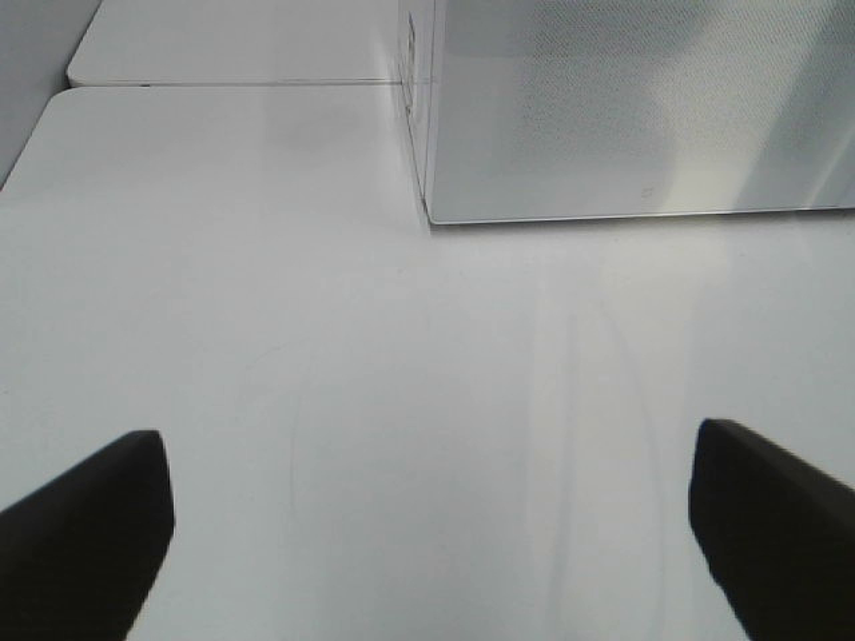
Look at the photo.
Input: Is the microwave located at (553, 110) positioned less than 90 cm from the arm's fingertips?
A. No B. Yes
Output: B. Yes
